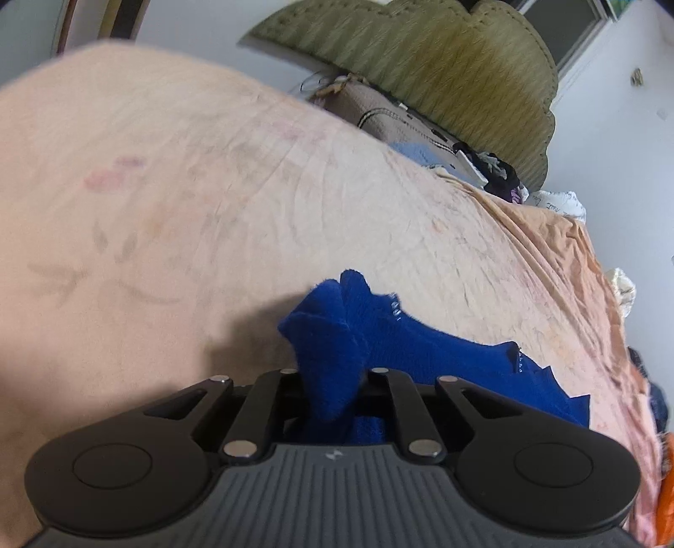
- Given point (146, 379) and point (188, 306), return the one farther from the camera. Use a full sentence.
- In terms of distance to the camera, between point (146, 379) and point (188, 306) the larger belongs to point (188, 306).
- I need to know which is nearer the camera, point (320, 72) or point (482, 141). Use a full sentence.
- Of point (320, 72) and point (482, 141), the camera is closer to point (320, 72).
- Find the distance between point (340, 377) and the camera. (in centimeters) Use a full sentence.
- In this image, the depth of point (340, 377) is roughly 10.0 cm.
